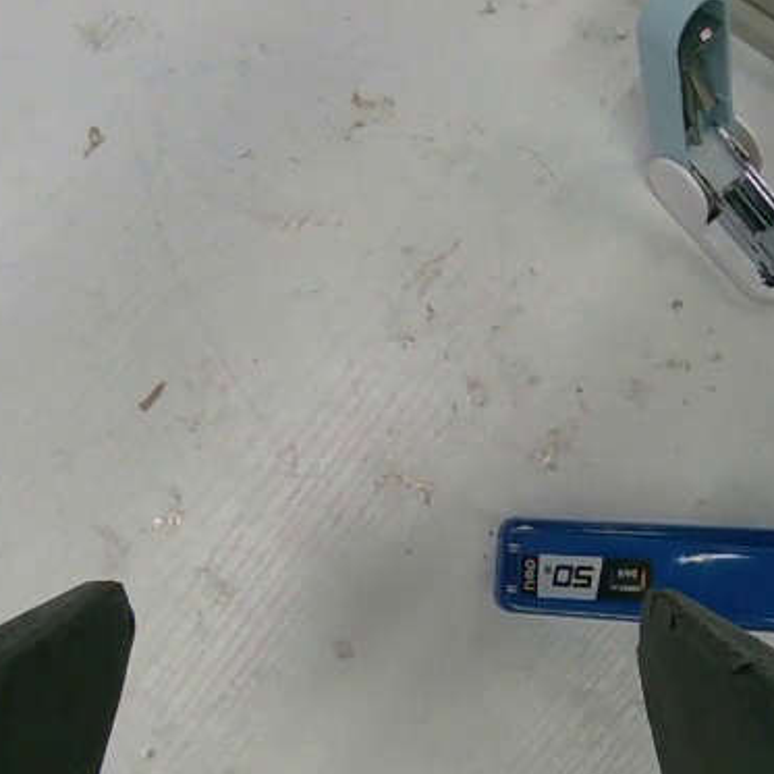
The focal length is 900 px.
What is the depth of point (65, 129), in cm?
31.4
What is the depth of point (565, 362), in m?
0.313
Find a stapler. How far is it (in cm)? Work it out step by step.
Location: (706, 181)
Endpoints: (647, 170), (749, 136)
Size in pixels = sqrt((749 - 647)^2 + (170 - 136)^2) = 108 px
Actual size ≈ 3.5 cm
Depth = focal length * actual size / size in pixels = 900 * 3.5 / 108 = 29.2 cm
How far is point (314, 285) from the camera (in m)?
0.314
